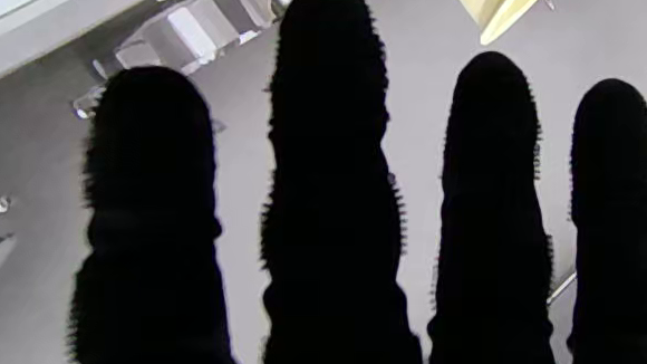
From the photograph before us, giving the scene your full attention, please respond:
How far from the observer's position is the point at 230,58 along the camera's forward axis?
43.7 cm

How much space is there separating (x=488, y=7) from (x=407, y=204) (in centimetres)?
27.9

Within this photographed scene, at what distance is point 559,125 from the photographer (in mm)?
474

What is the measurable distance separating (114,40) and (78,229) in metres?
0.122

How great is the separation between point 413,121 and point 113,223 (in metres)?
0.371

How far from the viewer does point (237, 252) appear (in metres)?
0.430

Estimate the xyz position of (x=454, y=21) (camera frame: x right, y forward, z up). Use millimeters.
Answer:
(104, 464, 127)

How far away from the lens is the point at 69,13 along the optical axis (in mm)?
423

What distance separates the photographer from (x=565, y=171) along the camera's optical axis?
0.472m

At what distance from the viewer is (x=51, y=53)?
41.9 centimetres

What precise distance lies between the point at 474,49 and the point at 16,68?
31.3 cm

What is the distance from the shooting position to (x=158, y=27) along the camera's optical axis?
43.0 centimetres

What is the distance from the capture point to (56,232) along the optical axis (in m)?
0.413

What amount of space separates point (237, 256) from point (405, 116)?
0.153 m

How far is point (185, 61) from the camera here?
0.430 metres

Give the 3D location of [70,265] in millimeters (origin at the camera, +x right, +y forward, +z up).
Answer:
(-148, 413, -48)

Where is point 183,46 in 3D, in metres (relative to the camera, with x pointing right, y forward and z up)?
(-0.092, 0.431, 0.093)
